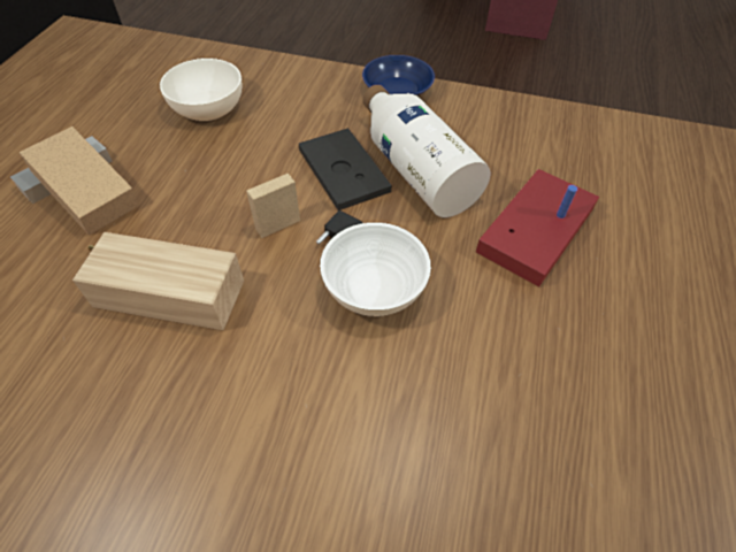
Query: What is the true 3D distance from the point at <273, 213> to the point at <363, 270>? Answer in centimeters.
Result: Roughly 10.6 cm
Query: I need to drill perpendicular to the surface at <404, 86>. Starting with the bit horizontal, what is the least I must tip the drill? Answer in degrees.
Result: Roughly 90 degrees
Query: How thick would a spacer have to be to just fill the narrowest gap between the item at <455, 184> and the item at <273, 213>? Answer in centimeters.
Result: Roughly 11.3 cm
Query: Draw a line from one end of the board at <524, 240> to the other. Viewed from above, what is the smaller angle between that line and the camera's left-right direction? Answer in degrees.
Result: Roughly 53 degrees
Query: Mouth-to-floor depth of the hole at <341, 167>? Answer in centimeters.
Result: Roughly 0.4 cm
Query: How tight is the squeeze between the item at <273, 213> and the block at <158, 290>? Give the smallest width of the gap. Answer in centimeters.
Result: Roughly 5.4 cm
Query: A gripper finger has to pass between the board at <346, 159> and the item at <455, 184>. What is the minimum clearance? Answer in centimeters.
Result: Roughly 1.3 cm
